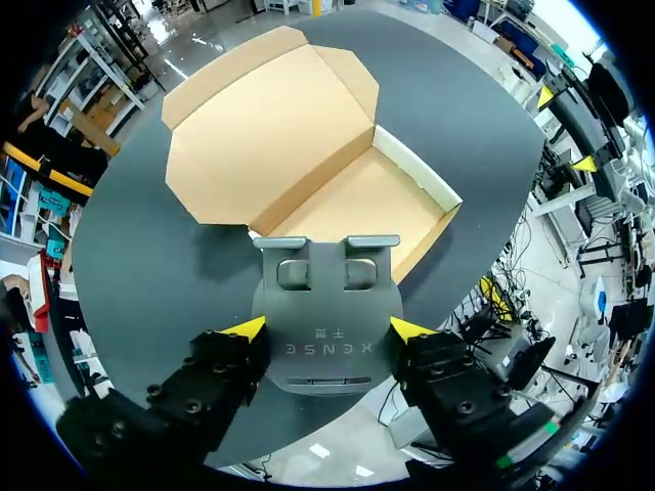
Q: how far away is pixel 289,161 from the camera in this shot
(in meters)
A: 0.209 meters.
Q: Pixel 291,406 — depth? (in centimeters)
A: 21.5 centimeters.
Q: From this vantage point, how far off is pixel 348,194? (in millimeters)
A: 257 millimeters.
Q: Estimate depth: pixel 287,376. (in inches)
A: 3.4 inches.
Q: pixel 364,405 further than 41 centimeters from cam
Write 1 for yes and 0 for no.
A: 1
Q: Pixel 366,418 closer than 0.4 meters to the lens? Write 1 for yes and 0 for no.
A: 0
